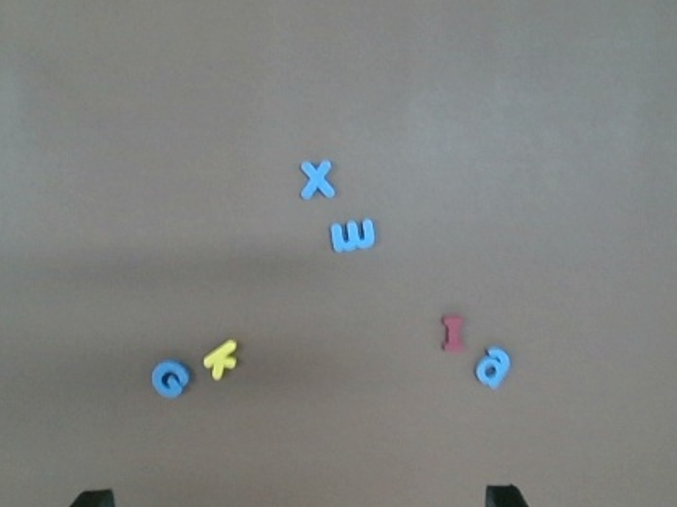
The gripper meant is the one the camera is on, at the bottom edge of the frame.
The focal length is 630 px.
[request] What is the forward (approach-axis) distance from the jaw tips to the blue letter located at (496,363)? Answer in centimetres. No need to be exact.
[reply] Around 39cm forward.
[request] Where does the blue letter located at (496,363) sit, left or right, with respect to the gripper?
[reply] For the blue letter located at (496,363), it's right.
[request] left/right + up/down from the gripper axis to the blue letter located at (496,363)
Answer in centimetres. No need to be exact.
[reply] The gripper should go 15cm right and 7cm down.
